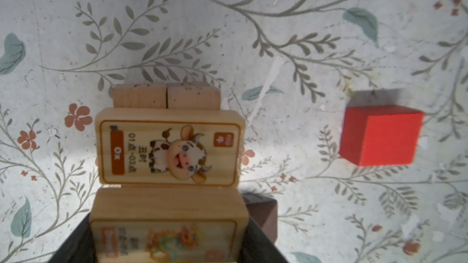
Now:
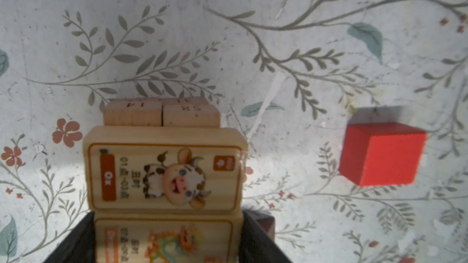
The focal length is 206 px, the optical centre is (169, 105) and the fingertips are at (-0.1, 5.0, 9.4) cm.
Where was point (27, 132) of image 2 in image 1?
[42, 116]
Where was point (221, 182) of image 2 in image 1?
[220, 157]
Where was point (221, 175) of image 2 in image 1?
[221, 151]
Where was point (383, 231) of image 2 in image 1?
[386, 215]
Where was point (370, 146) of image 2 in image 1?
[368, 125]
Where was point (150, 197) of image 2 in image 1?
[155, 171]
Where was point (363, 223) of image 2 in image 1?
[365, 207]
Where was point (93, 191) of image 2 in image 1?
[103, 165]
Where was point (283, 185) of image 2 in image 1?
[285, 168]
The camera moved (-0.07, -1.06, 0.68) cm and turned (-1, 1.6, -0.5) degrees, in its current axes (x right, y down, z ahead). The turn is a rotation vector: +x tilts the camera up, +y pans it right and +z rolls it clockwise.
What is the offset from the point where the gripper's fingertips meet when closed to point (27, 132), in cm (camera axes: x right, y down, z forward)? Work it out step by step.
Same point in image 1: (42, 116)
Lens distortion: small, but non-square pixels can throw off triangulation
Depth by eye: about 11.7 cm
Right of the camera = (x - centre x) * depth / focal length = (27 - 169) * 11.7 / 206 = -8.1 cm
Down from the camera = (y - centre y) * depth / focal length = (132 - 105) * 11.7 / 206 = 1.5 cm
Offset = (right, down, depth) - fingertips = (-8.1, 1.5, 11.7) - (-0.1, 5.0, 9.4) = (-8.0, -3.5, 2.3) cm
Would the fingertips close on that exact spot? no
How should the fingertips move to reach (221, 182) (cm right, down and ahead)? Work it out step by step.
Same point in image 1: (220, 157)
Lens distortion: small
Corrected for the turn = (220, 157) rotated by (1, -1.6, 0.5) degrees = (213, 153)
Parallax in y = 153 - 182 = -29 px
Pixels from centre = 153 - 105 = 48 px
Depth = (focal length * move down - pixels from centre * move ahead) / parallax = (206 * (-1.06) - 48 * 0.68) / (-29) = (-218.36 - 32.64) / (-29) = -251 / (-29) = 8.7 cm
Right of the camera: about 2.2 cm
Down from the camera: about 3.0 cm
Offset = (right, down, depth) - fingertips = (2.2, 3.0, 8.7) - (-0.1, 5.0, 9.4) = (2.3, -2.0, -0.7) cm
Would the fingertips close on that exact spot? no
